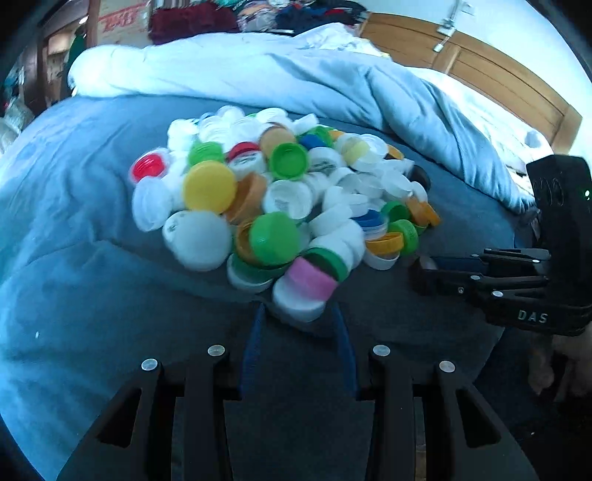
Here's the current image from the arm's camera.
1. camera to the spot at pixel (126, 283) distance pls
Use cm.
11.2cm
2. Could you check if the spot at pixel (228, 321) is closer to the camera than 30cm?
yes
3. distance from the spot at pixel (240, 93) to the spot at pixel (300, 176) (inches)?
12.6in
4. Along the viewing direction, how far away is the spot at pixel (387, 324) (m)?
0.135m
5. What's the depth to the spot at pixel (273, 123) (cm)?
18.5cm
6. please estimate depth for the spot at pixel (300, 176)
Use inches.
6.4in
